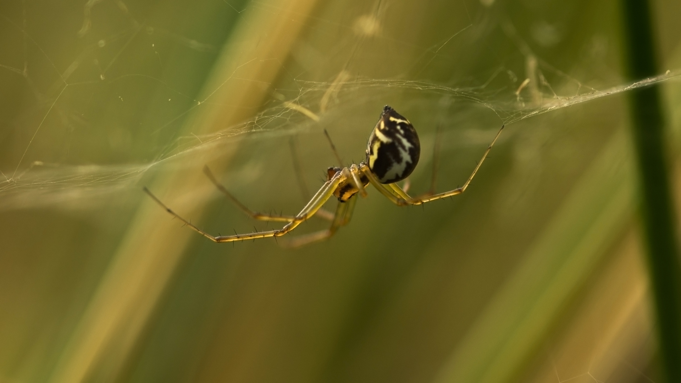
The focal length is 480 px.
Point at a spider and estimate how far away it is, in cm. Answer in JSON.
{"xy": [350, 181], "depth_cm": 2.5}
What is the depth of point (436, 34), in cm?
2.4
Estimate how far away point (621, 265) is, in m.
0.024
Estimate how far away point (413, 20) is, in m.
0.024
